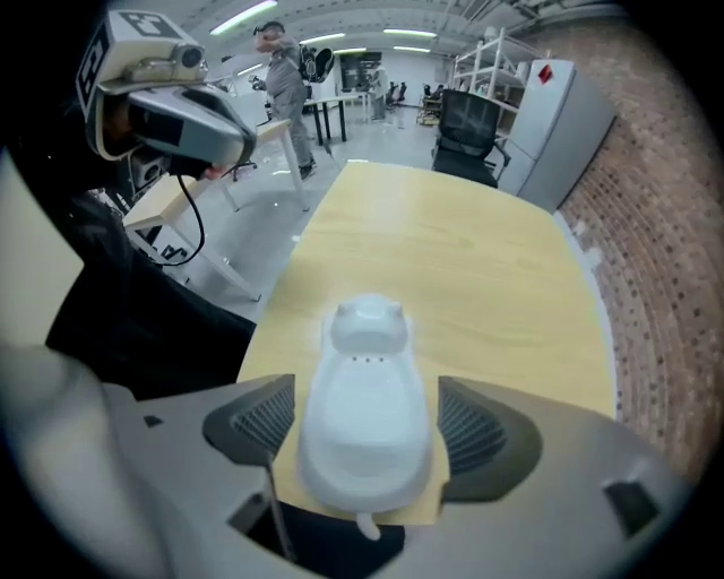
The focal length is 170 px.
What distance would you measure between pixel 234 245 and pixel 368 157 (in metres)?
1.738

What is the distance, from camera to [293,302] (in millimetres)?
187

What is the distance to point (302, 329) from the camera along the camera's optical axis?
0.173 metres

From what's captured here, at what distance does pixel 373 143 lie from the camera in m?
1.962

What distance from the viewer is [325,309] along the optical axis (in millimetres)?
183

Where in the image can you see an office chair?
(471, 129)

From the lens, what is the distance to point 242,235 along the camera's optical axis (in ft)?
3.855

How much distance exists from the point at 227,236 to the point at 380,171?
4.925ft

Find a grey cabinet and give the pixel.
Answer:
[561,124]

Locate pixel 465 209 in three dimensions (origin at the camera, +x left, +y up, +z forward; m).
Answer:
(-0.185, 0.156, 0.271)

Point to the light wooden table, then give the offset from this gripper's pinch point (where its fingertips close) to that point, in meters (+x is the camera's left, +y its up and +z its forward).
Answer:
(451,260), offset (-0.124, 0.098, 0.109)

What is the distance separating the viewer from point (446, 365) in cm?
15.5

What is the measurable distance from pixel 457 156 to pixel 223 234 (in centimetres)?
203.0

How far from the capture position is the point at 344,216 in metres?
0.254

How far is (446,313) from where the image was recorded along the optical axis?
181 mm

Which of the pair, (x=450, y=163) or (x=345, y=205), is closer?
(x=345, y=205)

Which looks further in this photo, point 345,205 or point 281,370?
point 345,205

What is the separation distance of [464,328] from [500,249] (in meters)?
0.165

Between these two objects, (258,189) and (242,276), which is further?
(258,189)

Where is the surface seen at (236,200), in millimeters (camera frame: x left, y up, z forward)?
(1358, 979, 1405)
